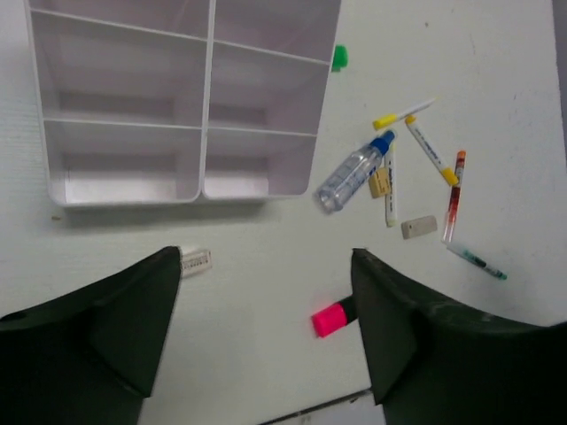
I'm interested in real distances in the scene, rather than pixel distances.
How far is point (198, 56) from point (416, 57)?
1.221ft

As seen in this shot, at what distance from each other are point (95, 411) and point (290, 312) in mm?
293

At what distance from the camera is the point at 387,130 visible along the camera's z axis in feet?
1.39

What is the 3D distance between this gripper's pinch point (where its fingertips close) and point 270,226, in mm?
211

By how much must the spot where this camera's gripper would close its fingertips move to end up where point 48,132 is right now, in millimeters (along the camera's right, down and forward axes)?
(-131, -67, 56)

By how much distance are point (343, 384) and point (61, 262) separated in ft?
1.03

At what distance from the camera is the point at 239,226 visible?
34.4cm

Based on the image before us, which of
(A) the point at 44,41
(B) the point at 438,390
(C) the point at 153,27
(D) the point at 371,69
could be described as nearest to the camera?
(B) the point at 438,390

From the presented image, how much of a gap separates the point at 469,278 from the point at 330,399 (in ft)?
0.92

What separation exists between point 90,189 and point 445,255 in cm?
44.5

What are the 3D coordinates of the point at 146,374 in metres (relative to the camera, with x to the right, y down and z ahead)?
(-0.042, 0.051, 0.112)

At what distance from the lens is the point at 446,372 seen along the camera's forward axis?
0.06 m

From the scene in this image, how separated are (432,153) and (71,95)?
0.43 m

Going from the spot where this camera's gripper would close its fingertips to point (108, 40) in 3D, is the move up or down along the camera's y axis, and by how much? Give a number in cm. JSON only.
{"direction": "up", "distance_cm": 12.2}

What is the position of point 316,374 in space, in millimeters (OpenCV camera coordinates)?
(43, 173, 376)

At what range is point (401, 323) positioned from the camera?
8.6 centimetres

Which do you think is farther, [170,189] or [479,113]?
[479,113]

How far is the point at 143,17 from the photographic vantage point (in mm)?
260

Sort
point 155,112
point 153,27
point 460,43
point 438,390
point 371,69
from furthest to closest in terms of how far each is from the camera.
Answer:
point 460,43 → point 371,69 → point 155,112 → point 153,27 → point 438,390

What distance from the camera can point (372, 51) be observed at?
44.3 centimetres

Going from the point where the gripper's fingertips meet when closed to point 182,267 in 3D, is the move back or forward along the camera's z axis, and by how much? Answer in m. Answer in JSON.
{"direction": "forward", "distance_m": 0.145}

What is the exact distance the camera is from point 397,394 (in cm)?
8.9

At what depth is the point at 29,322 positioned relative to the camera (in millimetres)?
68

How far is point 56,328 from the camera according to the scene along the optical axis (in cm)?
6.7

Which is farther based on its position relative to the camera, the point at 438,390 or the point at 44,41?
the point at 44,41

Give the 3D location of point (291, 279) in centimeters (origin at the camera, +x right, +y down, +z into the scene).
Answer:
(1.5, 6.7, 36.7)

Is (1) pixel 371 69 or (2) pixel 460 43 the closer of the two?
(1) pixel 371 69
